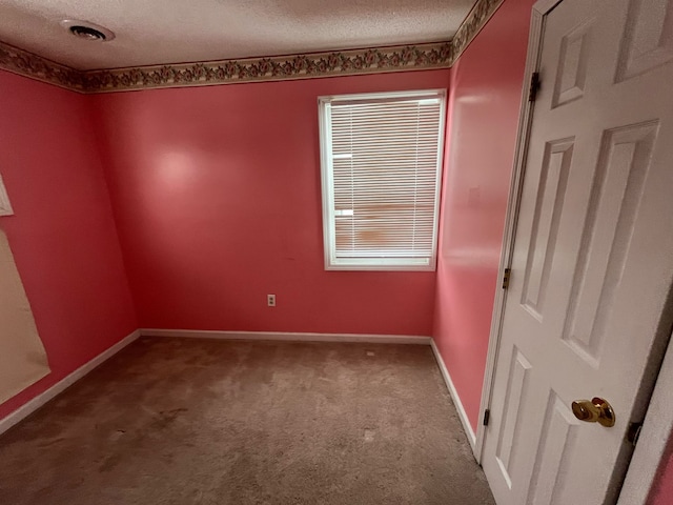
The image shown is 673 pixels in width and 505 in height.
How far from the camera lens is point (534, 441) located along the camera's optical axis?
985mm

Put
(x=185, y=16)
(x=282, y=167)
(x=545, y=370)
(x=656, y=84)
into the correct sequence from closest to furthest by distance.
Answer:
(x=656, y=84) < (x=545, y=370) < (x=185, y=16) < (x=282, y=167)

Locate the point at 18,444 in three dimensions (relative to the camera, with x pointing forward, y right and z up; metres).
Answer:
(1.65, -1.98, -1.19)

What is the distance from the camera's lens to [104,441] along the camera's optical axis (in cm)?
167

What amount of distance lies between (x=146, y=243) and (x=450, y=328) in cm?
286

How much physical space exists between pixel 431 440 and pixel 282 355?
4.60ft

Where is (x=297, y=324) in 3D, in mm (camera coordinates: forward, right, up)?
(2674, -397, -725)

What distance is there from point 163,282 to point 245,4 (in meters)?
2.41

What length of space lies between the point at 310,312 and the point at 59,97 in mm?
2679

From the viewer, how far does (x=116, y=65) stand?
6.98 ft

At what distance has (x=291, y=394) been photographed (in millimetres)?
2014

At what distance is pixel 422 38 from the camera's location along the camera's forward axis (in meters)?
1.86

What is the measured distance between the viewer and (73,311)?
7.13ft

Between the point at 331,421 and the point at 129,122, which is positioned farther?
the point at 129,122

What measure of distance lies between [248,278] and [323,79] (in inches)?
72.7

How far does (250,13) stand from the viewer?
150 cm

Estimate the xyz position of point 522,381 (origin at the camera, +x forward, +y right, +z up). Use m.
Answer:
(1.08, 0.76, -0.53)

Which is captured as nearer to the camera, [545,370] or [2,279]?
[545,370]

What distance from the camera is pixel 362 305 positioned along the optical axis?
8.41ft

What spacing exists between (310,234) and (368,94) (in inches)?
48.1

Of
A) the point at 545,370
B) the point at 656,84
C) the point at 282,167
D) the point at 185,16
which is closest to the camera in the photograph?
the point at 656,84

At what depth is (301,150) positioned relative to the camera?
2.22 meters

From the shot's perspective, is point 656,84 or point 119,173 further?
point 119,173
